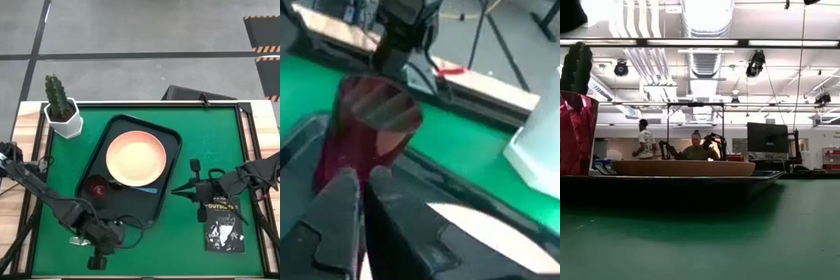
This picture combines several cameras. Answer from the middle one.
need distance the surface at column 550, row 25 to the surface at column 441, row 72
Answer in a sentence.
My estimate is 4.398 m.
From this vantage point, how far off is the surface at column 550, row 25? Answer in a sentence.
It's 4.774 m away.
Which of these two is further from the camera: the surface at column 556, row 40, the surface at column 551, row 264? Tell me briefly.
the surface at column 556, row 40
